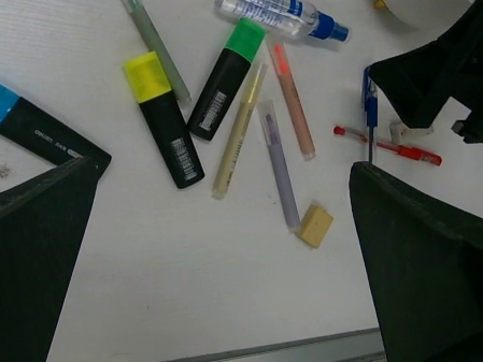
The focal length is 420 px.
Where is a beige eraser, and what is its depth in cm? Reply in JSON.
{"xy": [317, 220], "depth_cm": 37.5}
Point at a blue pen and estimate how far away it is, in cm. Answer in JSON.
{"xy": [370, 101], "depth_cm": 40.9}
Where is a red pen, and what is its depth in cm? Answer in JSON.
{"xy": [413, 153], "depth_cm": 43.6}
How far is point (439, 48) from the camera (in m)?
0.292
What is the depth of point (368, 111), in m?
0.410
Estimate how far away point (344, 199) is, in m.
0.401
